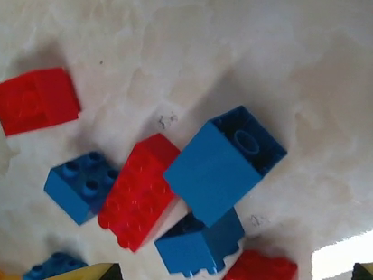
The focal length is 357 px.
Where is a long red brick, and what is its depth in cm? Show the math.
Location: (138, 190)
Endpoints: (117, 177), (169, 206)
Span in pixels = √((169 − 117)² + (206 − 177)²) = 60 px
Physical span ≈ 3.2 cm
Depth = focal length × physical span / span in pixels = 357 × 3.2 / 60 = 19.0 cm
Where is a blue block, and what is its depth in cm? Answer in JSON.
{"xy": [222, 162], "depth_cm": 14.3}
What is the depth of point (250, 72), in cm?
16.0
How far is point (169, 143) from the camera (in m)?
0.190
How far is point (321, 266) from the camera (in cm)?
17.4
